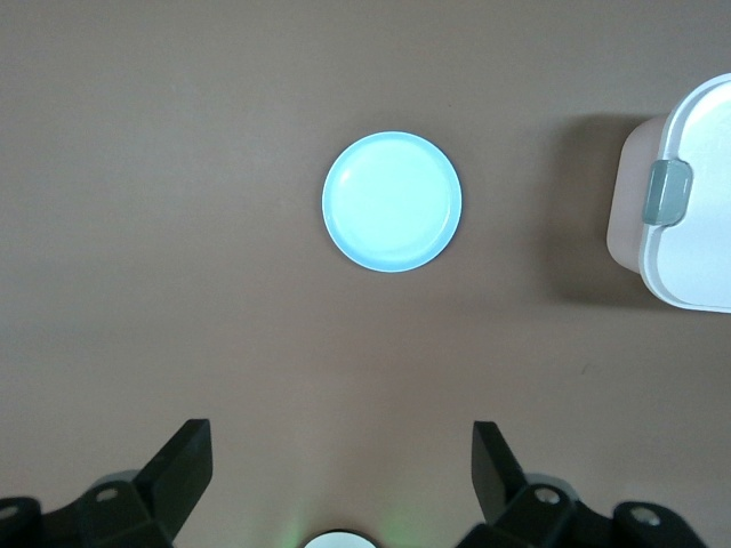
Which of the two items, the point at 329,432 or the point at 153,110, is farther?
the point at 329,432

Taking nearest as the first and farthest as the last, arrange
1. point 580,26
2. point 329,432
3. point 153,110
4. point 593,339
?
point 580,26
point 153,110
point 593,339
point 329,432

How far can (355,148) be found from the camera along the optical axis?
22.95 inches

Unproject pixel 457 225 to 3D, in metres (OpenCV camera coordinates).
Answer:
(0.120, -0.073, 0.601)

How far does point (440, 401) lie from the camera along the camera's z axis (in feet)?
2.19

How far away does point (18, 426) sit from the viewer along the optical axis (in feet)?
2.32

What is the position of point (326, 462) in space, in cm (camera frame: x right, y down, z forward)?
(-6.8, 29.1, 69.7)

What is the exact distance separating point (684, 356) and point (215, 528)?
78.2cm

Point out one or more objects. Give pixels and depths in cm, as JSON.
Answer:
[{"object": "light blue plate", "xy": [391, 202], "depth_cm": 60.0}, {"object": "white box", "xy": [691, 244], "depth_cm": 45.3}]

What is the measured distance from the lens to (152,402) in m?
0.69

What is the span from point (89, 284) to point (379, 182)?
1.492ft

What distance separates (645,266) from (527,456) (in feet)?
1.19

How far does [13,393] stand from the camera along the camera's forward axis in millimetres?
694

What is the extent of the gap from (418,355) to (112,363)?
1.539ft

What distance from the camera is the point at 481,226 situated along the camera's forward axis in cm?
61.1

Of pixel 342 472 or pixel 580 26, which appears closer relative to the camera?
pixel 580 26

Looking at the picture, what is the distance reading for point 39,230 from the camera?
2.092 ft

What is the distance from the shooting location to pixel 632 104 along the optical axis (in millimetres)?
569
